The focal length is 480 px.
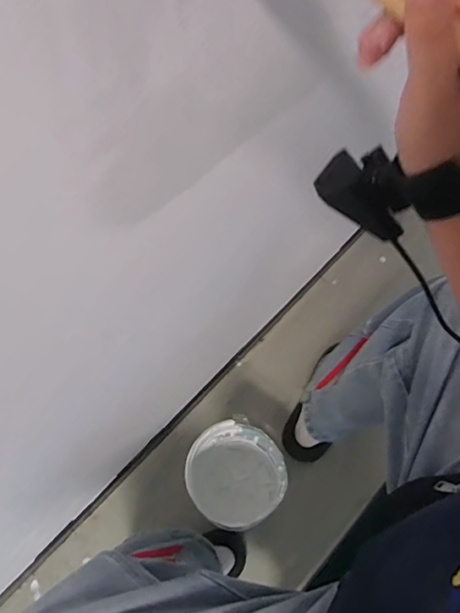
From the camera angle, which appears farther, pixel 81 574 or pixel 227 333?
pixel 227 333

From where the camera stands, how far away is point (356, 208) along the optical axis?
31.9 cm

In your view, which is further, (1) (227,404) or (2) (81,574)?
(1) (227,404)

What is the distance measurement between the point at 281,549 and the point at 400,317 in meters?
0.538

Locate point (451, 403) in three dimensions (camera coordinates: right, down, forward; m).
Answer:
(0.263, 0.116, 0.572)

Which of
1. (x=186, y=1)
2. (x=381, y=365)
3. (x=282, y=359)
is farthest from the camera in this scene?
(x=282, y=359)

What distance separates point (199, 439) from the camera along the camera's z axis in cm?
76.5

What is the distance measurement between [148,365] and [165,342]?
0.059 meters

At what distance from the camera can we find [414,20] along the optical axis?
0.212m

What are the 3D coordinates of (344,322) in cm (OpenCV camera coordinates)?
(25.1, 3.6, 105.5)

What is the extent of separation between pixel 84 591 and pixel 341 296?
762mm

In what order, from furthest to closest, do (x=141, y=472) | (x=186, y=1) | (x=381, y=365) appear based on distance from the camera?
1. (x=141, y=472)
2. (x=381, y=365)
3. (x=186, y=1)

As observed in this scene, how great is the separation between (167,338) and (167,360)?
4.8 cm

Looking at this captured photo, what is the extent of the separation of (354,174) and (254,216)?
0.689 meters

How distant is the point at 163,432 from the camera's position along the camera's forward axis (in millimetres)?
971

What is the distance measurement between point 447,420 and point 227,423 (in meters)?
0.337

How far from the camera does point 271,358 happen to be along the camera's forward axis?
1.044 meters

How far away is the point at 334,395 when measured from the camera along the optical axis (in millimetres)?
799

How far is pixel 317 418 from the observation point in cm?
86.4

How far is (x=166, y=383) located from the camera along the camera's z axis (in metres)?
0.991

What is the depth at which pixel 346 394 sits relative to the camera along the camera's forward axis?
0.782 m

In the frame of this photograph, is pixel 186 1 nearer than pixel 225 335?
Yes

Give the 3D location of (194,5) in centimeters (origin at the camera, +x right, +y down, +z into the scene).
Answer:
(-2.3, -19.2, 30.9)
